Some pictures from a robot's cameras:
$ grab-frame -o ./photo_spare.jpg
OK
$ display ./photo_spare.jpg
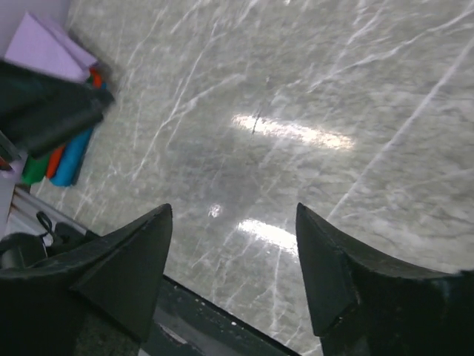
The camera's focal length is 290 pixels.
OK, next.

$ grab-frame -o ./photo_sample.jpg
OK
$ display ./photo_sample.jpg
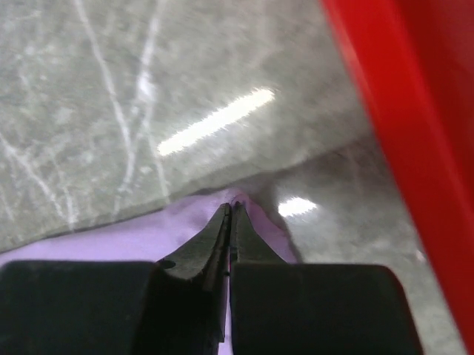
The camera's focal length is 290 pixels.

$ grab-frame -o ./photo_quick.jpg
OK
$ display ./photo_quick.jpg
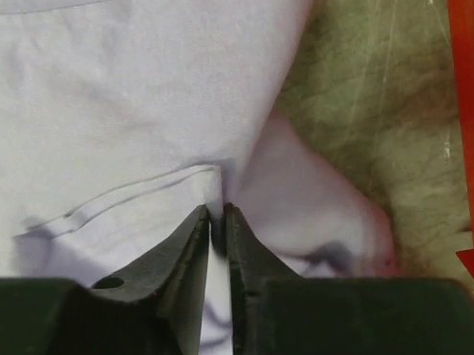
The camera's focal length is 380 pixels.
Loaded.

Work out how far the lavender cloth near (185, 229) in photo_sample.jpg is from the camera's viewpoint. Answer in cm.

Approximately 20.1 centimetres

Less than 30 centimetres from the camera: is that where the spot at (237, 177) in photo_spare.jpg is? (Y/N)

N

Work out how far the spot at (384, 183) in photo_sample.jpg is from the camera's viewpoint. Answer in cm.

Approximately 15.1 centimetres

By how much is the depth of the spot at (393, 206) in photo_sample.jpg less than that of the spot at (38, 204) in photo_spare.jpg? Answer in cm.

46.2 centimetres

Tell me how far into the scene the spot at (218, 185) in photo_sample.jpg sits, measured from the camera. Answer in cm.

Approximately 18.6 centimetres

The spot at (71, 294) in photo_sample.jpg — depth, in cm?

Approximately 3.2 centimetres

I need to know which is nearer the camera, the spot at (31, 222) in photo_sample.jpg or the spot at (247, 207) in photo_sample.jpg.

The spot at (247, 207) in photo_sample.jpg

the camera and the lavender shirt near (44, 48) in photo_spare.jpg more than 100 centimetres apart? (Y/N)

N

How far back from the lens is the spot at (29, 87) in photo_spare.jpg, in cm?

Approximately 19.8 centimetres

